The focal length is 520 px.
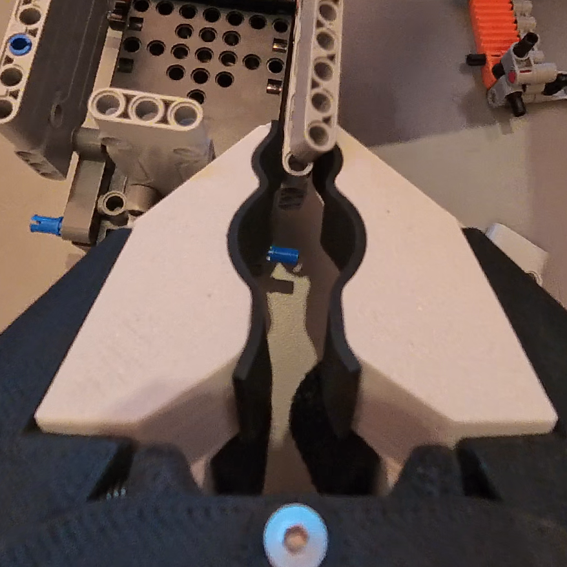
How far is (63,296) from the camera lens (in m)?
0.08

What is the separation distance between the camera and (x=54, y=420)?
0.227 ft

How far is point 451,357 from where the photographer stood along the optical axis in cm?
7.4

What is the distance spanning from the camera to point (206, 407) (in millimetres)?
72

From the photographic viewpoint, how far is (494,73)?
0.19m

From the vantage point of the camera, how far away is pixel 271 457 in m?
0.18

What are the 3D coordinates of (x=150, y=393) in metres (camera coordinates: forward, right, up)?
(0.071, -0.017, -0.013)

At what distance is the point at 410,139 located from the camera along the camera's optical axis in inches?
7.52

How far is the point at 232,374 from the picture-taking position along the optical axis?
7.3cm

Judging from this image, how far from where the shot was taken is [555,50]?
0.20m
